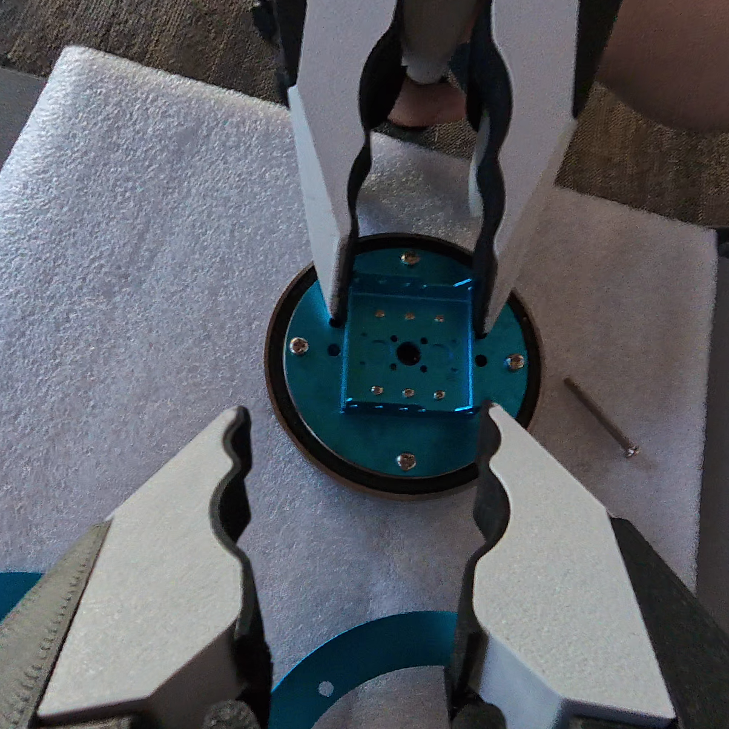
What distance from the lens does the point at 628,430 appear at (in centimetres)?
17.9

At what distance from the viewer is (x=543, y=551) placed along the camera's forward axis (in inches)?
3.10

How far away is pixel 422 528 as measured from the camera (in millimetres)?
157

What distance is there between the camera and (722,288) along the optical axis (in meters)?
0.212

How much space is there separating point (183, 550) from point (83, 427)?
0.340 ft

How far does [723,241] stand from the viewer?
1.292 ft

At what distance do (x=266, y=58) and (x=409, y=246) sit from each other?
1.245m

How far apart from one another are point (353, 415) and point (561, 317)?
9.7 cm

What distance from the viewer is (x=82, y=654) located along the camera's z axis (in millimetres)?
61

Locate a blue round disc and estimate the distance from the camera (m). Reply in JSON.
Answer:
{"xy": [405, 448], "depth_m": 0.151}

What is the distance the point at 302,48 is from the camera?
0.153m

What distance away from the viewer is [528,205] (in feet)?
0.509

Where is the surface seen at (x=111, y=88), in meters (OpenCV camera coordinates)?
(-0.100, -0.105, 0.218)

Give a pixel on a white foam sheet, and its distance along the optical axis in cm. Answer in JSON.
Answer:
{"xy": [100, 310], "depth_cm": 18.0}

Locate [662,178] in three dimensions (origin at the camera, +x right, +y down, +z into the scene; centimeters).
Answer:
(68.3, -40.3, 121.3)

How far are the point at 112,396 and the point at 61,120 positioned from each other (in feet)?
0.379

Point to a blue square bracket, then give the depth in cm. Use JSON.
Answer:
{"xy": [405, 354], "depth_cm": 16.5}
